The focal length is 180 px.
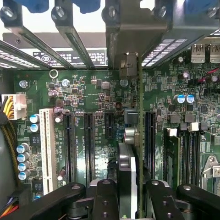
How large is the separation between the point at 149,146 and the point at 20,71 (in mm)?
148

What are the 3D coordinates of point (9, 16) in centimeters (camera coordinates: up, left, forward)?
(3.7, 4.0, 7.2)

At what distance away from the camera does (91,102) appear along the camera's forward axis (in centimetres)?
18.3

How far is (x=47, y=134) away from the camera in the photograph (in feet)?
0.57

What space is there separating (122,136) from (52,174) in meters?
0.08

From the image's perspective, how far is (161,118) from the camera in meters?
0.18

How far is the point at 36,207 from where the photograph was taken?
0.263 ft

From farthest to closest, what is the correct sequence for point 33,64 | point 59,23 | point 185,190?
point 33,64
point 185,190
point 59,23

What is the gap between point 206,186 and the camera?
0.615 ft

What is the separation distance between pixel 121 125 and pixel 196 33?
0.12 metres

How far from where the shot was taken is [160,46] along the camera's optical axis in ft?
0.33

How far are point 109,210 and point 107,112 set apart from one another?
0.366 feet

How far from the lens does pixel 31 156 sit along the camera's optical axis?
185 millimetres

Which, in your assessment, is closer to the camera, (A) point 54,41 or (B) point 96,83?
(A) point 54,41

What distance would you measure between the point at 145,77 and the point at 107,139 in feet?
0.24

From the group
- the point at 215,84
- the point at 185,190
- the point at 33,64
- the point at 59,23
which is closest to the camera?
the point at 59,23

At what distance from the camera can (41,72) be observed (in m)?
0.18

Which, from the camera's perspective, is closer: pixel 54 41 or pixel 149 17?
pixel 149 17

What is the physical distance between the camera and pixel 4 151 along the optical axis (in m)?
0.18

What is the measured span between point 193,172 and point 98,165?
10.0 cm

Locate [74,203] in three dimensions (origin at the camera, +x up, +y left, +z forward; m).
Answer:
(-0.048, 0.018, 0.091)

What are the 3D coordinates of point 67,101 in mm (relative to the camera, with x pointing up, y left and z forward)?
(8, 42, 183)

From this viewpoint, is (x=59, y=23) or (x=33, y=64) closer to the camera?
(x=59, y=23)
